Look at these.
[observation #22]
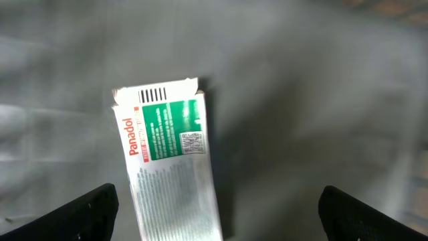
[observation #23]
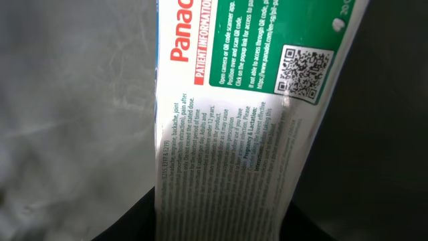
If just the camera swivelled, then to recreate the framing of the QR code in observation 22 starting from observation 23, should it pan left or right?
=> Right
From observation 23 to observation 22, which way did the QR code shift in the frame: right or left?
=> Left
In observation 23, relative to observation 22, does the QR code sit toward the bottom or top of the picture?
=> Top
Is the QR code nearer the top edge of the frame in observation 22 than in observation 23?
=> No
